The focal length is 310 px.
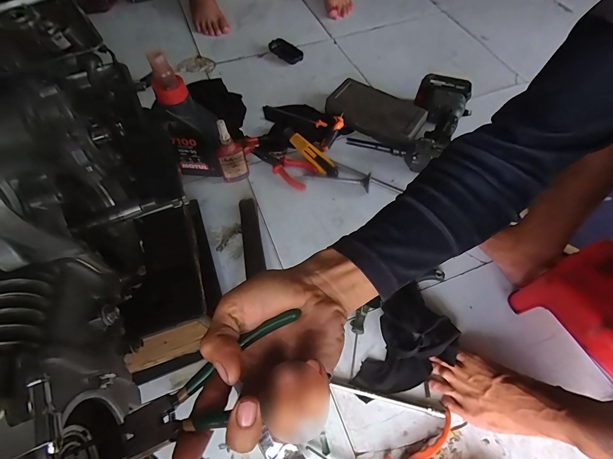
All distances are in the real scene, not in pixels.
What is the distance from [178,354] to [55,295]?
0.273 meters

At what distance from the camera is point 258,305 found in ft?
0.734

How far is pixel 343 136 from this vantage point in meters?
0.733

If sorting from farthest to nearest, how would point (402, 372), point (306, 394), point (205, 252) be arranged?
point (205, 252)
point (402, 372)
point (306, 394)

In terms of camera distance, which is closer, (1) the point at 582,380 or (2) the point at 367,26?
(1) the point at 582,380

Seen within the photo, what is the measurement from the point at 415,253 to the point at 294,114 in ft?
1.941

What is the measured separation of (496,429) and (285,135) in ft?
2.157

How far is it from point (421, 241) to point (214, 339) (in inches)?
7.32

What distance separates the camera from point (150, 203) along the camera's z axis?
0.319 m

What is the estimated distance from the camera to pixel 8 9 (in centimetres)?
98.2

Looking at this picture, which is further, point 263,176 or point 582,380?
point 263,176

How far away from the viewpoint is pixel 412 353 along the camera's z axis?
0.461 meters

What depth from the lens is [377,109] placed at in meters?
0.716

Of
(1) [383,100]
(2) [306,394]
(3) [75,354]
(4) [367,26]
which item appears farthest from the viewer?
(4) [367,26]

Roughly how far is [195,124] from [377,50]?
634 mm

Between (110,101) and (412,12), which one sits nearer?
(110,101)

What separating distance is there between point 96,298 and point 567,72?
0.429 m

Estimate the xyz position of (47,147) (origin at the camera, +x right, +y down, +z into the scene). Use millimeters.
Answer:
(-238, -76, 286)

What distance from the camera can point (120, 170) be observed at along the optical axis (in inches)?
16.64

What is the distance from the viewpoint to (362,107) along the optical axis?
720mm

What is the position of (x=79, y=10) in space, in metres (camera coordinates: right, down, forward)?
(-0.748, -0.724, 1.023)

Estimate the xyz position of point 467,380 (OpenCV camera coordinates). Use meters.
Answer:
(0.235, 0.220, 0.451)

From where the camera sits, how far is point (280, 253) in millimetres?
598
